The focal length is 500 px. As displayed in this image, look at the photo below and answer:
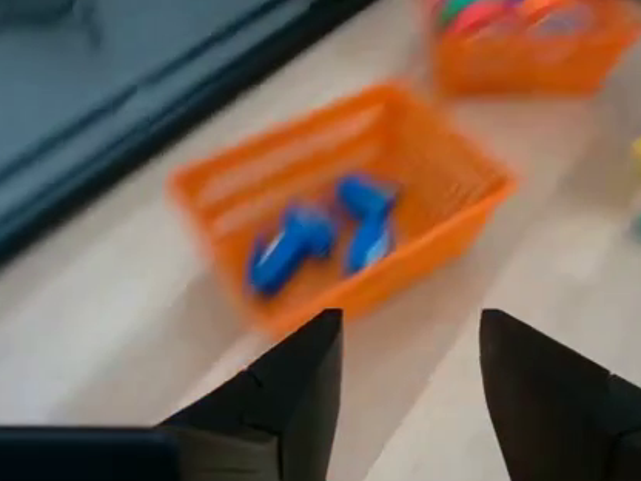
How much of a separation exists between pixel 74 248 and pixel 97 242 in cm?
1.4

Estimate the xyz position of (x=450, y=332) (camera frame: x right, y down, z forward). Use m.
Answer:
(0.071, 0.050, 0.265)

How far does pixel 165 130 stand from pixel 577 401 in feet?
1.130

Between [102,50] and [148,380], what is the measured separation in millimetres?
2063

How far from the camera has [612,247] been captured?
11.44 inches

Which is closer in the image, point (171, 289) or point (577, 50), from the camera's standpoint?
point (171, 289)

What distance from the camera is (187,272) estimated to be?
30.2 centimetres

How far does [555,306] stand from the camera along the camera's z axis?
0.270 metres

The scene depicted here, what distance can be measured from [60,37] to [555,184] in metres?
2.250

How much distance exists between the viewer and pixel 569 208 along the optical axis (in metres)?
0.311

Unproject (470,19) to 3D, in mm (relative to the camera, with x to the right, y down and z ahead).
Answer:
(109, -161, 353)

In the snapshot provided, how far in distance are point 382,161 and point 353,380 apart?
15.1 centimetres

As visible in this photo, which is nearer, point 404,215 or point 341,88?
point 404,215

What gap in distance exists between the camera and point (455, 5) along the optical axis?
370mm

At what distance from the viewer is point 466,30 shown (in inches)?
13.93

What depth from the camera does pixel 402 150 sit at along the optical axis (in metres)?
0.320

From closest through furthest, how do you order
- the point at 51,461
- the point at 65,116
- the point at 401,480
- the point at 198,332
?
the point at 51,461 < the point at 401,480 < the point at 198,332 < the point at 65,116

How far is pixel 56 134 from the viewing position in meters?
1.701

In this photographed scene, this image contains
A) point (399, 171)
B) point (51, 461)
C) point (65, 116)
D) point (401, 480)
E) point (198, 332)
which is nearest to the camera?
point (51, 461)

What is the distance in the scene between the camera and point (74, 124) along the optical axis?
1.731 m

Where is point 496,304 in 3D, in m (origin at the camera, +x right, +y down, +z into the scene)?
(0.100, 0.036, 0.273)

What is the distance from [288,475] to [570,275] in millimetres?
266

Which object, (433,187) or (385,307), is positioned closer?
(385,307)
